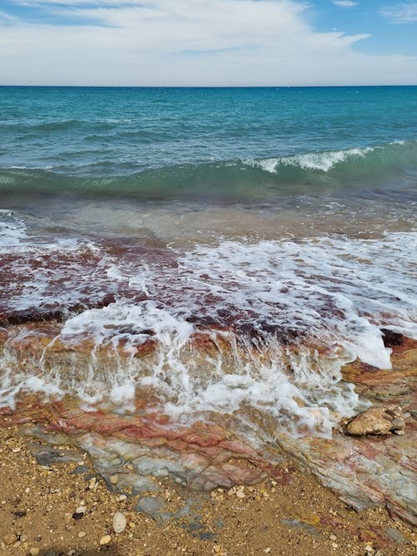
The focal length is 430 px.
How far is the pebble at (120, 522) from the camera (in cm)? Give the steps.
Opposite edges: (119, 512), (119, 533)
Physical size ≈ 16.2 cm
Size in the image = 533 - 512 = 21 px
Distance = focal length · physical size / size in the image = 430 · 16.2 / 21 = 331.7 cm
